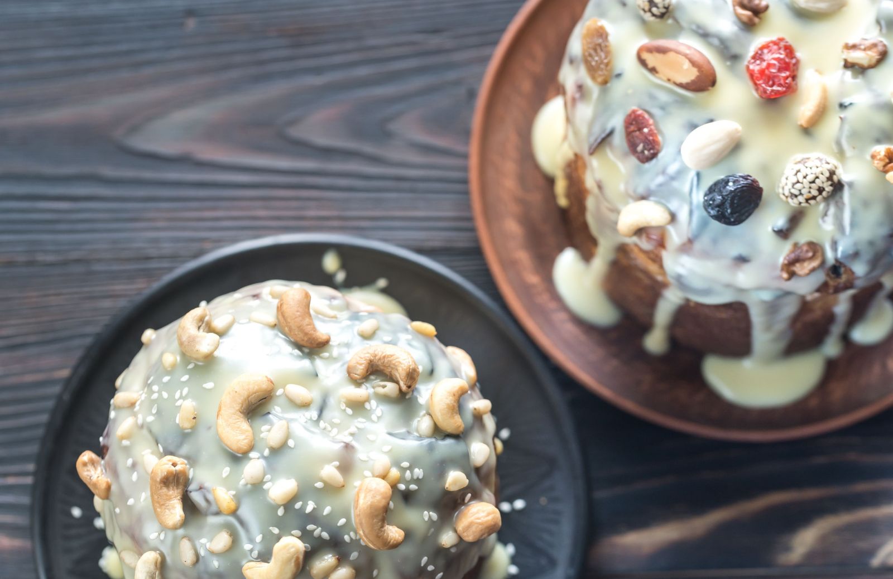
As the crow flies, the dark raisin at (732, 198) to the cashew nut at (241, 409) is 170 millimetres.
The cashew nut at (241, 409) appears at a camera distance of 400 millimetres.
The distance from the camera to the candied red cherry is 423 millimetres.
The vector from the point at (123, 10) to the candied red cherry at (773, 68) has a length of 286 millimetres.
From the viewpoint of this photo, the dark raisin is 416 millimetres away.
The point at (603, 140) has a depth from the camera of 443 millimetres.
